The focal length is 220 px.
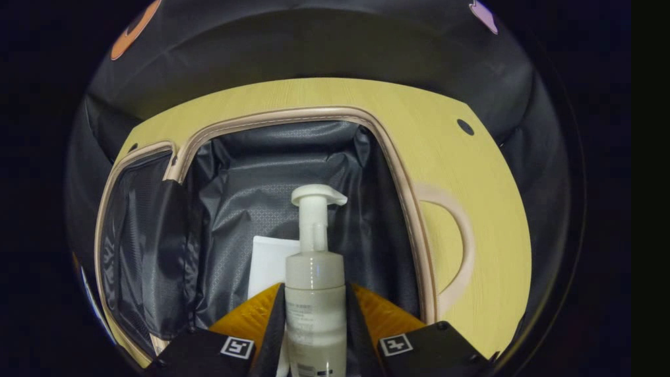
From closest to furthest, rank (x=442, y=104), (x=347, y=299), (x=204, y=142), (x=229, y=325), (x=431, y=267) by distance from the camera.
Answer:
(x=229, y=325) → (x=347, y=299) → (x=431, y=267) → (x=204, y=142) → (x=442, y=104)

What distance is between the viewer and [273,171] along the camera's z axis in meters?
0.259

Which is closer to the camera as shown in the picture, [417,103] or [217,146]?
[217,146]

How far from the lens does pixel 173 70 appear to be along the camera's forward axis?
1.018ft

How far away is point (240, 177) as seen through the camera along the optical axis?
0.820 feet

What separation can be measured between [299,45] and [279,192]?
0.371 m

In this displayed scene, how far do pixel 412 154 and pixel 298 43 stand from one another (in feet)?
1.153

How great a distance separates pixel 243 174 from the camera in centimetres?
25.3

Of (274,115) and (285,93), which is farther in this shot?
(285,93)

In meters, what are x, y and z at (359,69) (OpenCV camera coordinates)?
(0.065, -0.324, 0.417)

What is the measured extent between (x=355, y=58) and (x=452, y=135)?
0.956 feet

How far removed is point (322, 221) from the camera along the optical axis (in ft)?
0.455

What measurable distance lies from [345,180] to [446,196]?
172 millimetres

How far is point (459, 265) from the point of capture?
23.4 centimetres

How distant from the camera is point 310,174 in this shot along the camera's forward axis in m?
0.262

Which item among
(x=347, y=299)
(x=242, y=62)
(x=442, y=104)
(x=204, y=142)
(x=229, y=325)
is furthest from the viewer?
(x=442, y=104)

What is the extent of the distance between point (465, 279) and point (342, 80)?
0.523 meters

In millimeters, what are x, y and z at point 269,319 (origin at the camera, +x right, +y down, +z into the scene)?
(-34, 81, 87)

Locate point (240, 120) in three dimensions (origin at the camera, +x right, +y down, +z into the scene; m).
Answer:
(-0.109, -0.092, 0.212)

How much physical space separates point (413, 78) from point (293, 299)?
570mm

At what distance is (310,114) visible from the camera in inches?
8.67

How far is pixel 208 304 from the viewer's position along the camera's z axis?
0.526 ft

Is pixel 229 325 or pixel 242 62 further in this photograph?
pixel 242 62
